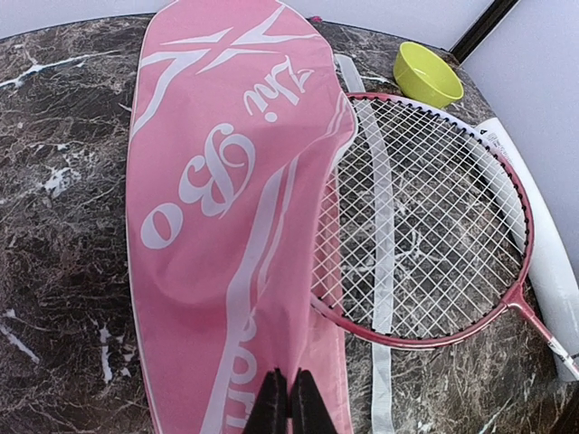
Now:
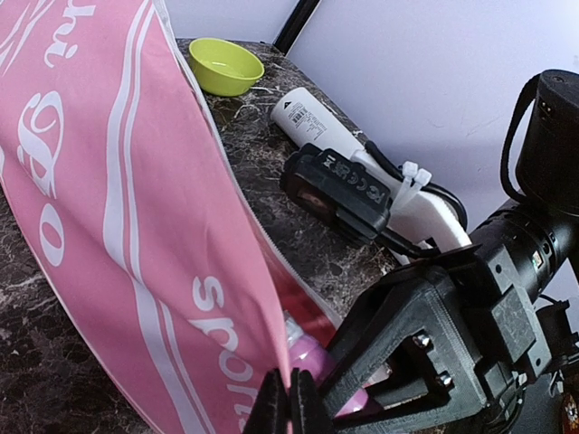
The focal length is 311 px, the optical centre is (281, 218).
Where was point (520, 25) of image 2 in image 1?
out of view
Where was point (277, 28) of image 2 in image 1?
[456, 35]
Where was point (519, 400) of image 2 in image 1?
out of view
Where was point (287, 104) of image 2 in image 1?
[482, 132]
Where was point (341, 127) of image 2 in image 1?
[525, 168]
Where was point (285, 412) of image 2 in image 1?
on the gripper
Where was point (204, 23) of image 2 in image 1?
[396, 20]
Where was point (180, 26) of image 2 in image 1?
[374, 18]
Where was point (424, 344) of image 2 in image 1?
out of view
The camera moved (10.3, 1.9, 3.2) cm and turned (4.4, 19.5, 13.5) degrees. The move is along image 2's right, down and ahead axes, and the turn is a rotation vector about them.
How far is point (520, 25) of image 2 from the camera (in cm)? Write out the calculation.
In image 1: out of view, so can't triangulate
Estimated depth: about 35.4 cm
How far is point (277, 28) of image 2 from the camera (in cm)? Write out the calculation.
In image 1: (456, 35)
Lens distortion: too large to triangulate
Estimated depth: about 64.2 cm
